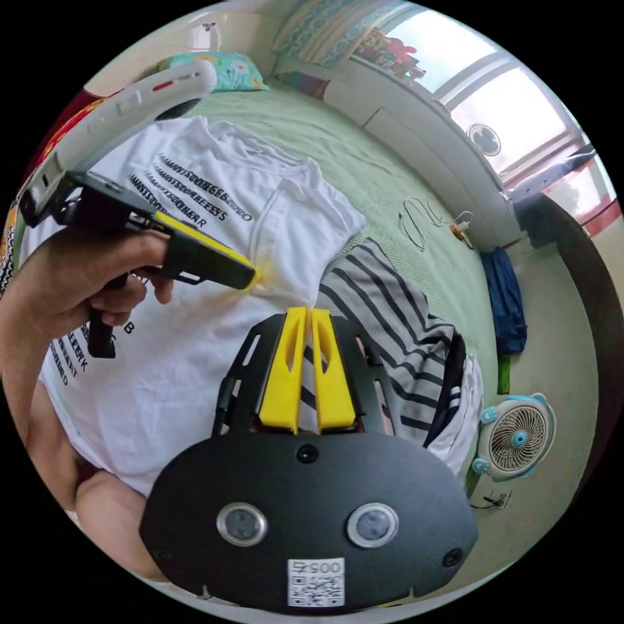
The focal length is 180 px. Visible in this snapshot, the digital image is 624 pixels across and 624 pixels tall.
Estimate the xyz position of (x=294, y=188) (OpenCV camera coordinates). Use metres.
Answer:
(-0.032, -0.207, 0.257)

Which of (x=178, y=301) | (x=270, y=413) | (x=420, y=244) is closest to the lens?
(x=270, y=413)

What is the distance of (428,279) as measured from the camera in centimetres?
36.2

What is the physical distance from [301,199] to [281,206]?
3.9 cm

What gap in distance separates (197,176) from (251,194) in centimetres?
9.2

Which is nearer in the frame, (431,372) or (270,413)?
(270,413)

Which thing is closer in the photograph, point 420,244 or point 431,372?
point 431,372

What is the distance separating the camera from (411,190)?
1.889ft

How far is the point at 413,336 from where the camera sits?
0.251 meters

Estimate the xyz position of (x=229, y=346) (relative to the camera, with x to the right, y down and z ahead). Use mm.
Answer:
(-76, 28, 153)

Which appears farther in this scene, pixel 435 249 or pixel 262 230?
pixel 435 249

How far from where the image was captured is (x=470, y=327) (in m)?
0.433

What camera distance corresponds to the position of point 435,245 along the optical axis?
47.3 cm

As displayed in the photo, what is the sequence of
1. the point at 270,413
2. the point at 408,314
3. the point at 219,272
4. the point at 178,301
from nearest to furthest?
the point at 270,413 < the point at 219,272 < the point at 178,301 < the point at 408,314

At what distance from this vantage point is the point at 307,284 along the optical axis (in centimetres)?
19.0

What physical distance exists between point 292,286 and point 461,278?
0.638 metres

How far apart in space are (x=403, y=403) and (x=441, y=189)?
1.233 metres

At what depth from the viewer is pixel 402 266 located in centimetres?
32.3

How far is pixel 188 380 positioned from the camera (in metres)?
0.135

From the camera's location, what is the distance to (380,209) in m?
0.379

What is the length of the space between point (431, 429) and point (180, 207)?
451mm

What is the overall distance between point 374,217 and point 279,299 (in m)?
0.295

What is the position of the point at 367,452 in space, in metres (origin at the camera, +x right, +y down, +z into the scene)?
(0.016, 0.041, 0.044)
